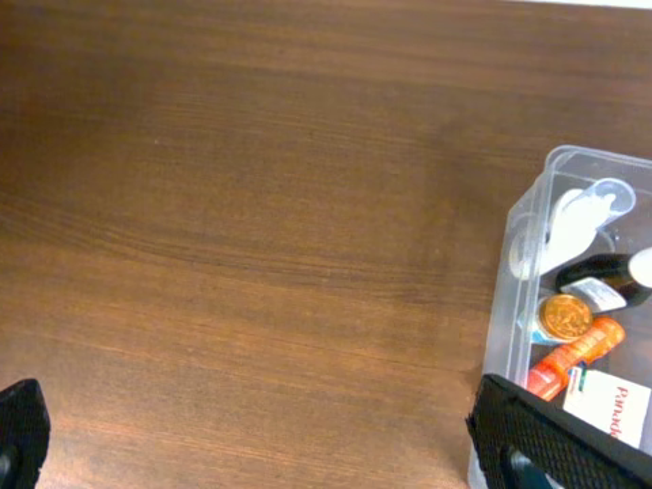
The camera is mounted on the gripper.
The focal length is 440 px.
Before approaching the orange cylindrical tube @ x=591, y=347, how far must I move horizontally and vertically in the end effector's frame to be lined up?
The in-plane displacement from the gripper axis to the orange cylindrical tube @ x=591, y=347 amounts to 29.2 centimetres right and 18.2 centimetres down.
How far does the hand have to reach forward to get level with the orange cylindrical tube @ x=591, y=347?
About 24.1 centimetres, forward only.
